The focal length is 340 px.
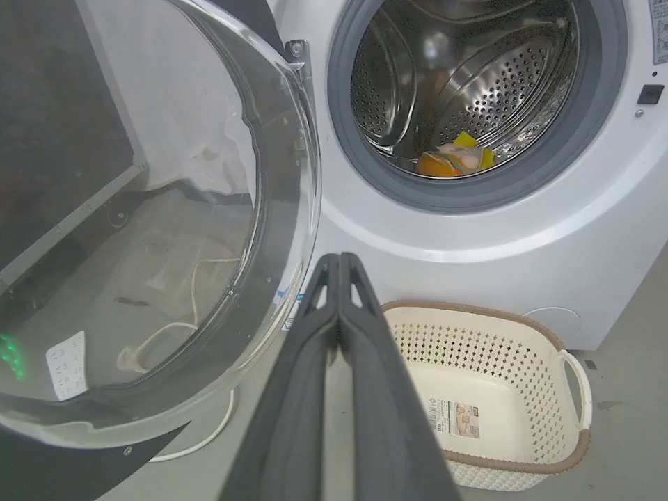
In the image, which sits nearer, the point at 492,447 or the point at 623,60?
the point at 623,60

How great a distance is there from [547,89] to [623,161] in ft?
0.888

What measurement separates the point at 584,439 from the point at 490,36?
70.9cm

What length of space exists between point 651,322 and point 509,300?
403 millimetres

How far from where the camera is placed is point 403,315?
1.948 feet

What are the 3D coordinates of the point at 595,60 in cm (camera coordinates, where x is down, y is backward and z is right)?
(-21.2, -35.2, 29.2)

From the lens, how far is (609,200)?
433 millimetres

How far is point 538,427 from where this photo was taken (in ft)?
1.674

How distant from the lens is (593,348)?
0.607m

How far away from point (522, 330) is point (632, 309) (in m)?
0.387

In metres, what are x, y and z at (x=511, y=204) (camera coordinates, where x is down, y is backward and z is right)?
(-0.065, -0.476, 0.255)

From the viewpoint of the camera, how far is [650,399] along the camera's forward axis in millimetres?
561

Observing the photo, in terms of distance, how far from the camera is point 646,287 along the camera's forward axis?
75.1 cm

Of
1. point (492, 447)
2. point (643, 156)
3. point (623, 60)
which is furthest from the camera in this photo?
point (492, 447)

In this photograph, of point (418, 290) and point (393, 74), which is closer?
point (418, 290)

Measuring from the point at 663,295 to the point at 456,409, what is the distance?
59.0cm

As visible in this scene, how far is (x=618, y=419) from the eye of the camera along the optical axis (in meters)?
0.543

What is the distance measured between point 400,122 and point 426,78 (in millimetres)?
111

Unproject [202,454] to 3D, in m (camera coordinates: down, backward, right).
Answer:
(0.339, -0.569, -0.217)

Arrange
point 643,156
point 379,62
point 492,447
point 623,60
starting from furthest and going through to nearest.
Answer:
1. point 379,62
2. point 492,447
3. point 643,156
4. point 623,60

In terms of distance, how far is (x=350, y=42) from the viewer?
0.383 m

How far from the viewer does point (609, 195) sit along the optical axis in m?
0.434
